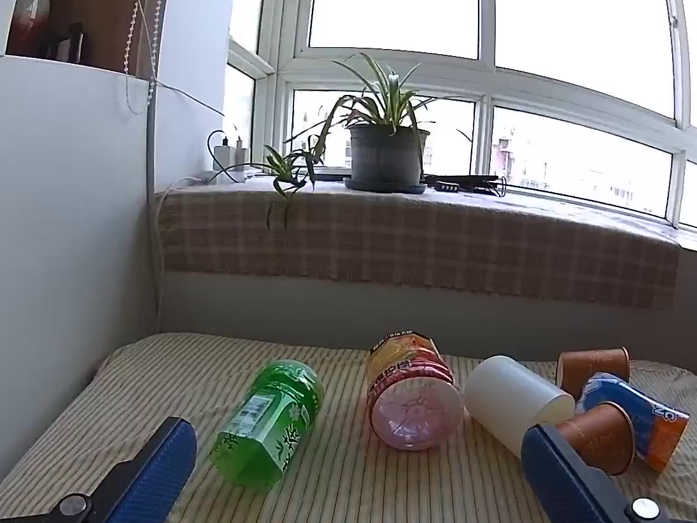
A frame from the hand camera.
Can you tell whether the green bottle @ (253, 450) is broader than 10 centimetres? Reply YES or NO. NO.
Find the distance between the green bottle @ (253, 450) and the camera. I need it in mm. 262 millimetres.
